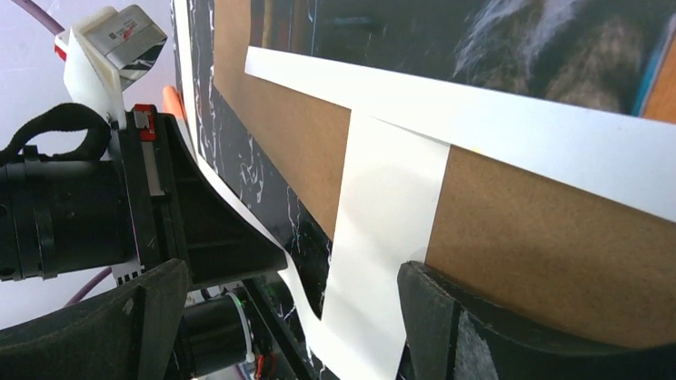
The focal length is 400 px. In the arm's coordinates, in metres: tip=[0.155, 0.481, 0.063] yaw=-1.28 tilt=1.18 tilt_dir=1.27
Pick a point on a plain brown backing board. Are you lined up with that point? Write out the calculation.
Plain brown backing board: at (571, 258)
Where the gripper would land if it went straight down: (380, 249)
Offset right in the image ≈ 0.074 m
Offset up in the image ≈ 0.025 m (as if seen from straight overhead; perspective puts the point's pixel below the landing spot)
Image right, in the arm's axes = (cos(yaw), sin(yaw)) = (cos(-1.28), sin(-1.28)) = (0.287, -0.958)
Image up, in the arm's axes = (-sin(yaw), cos(yaw)) = (0.958, 0.287)
Move = offset right * image right + offset up * image up = 0.074 * (0.287, -0.958) + 0.025 * (0.958, 0.287) = (0.045, -0.064) m
Target = tip + move = (0.155, 0.481) + (0.045, -0.064) = (0.200, 0.417) m
Length of the move = sqrt(0.045^2 + (-0.064)^2) = 0.078 m
Lined up (within 0.02 m)? 0.078 >= 0.02, so no
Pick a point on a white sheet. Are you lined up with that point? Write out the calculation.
White sheet: at (622, 156)
Where the gripper would land if it went straight down: (380, 249)
Offset right in the image ≈ 0.080 m
Offset up in the image ≈ 0.051 m
Image right, in the arm's axes = (cos(yaw), sin(yaw)) = (cos(-1.28), sin(-1.28)) = (0.287, -0.958)
Image up, in the arm's axes = (-sin(yaw), cos(yaw)) = (0.958, 0.287)
Move = offset right * image right + offset up * image up = 0.080 * (0.287, -0.958) + 0.051 * (0.958, 0.287) = (0.072, -0.062) m
Target = tip + move = (0.155, 0.481) + (0.072, -0.062) = (0.227, 0.419) m
Length of the move = sqrt(0.072^2 + (-0.062)^2) = 0.095 m
Lined up (within 0.02 m)? 0.095 >= 0.02, so no
